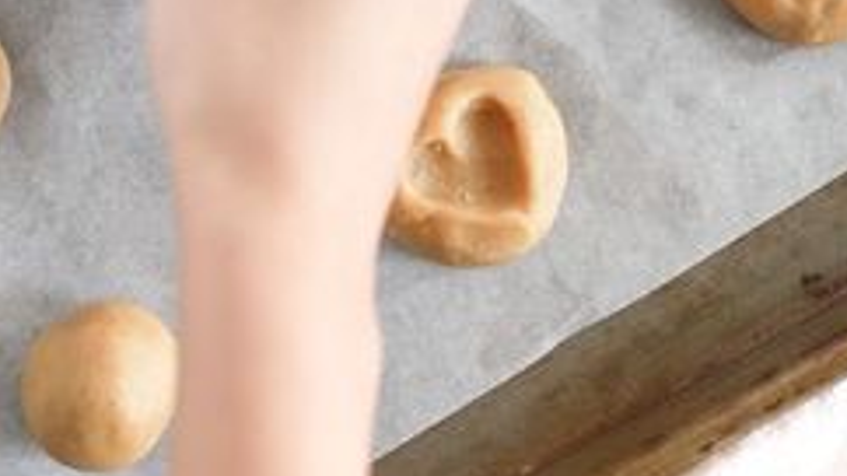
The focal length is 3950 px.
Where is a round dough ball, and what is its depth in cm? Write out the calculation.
Location: (481, 169)
Edges: (446, 264), (523, 68)
Size in the image = sqrt((523 - 446)^2 + (264 - 68)^2) = 211 px
Physical size: about 4.8 cm
Depth = focal length * physical size / size in the image = 3950 * 4.8 / 211 = 89.9 cm
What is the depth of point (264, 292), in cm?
73.0
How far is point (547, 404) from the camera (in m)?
0.901
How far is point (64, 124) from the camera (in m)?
0.903
